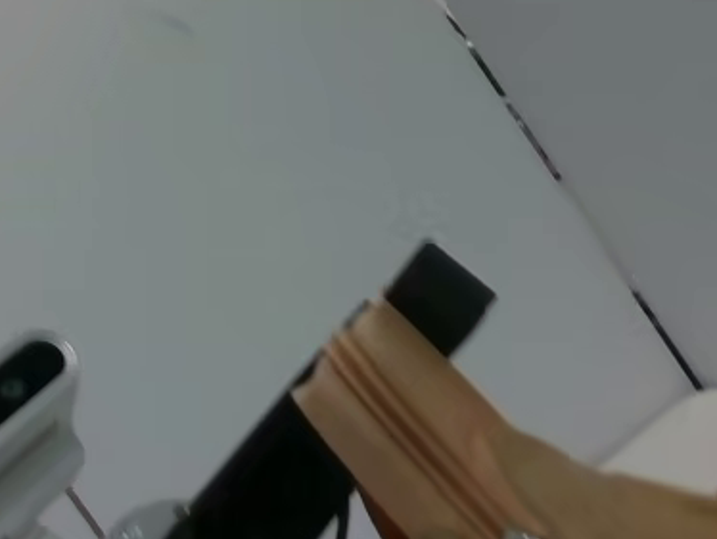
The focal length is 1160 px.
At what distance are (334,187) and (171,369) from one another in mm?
174

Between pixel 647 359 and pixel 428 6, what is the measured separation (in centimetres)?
31.5

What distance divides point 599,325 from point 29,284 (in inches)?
16.69

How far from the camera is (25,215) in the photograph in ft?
2.52

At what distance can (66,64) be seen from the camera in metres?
0.78

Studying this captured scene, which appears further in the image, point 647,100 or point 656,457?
point 656,457

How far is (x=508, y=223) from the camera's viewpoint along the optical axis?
87.7 centimetres

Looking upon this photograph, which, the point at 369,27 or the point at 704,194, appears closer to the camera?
the point at 704,194

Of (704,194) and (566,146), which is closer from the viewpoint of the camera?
(704,194)

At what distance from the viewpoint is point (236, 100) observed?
81.1 centimetres

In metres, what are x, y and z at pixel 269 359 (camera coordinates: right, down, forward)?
(-0.063, 0.064, 0.823)

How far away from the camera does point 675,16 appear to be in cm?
67.3

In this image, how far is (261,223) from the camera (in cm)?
81.9

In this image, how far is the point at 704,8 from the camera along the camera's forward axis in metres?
0.65

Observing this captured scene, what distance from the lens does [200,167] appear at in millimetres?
804

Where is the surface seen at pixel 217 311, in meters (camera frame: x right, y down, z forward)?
(-0.099, 0.030, 0.810)

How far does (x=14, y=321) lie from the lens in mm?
767

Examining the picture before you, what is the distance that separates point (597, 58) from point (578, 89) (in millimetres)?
39

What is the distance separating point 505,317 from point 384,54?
21.4 cm

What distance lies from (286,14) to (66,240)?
224 millimetres

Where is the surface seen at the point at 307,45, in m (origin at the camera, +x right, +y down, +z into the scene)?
(-0.036, -0.161, 0.826)
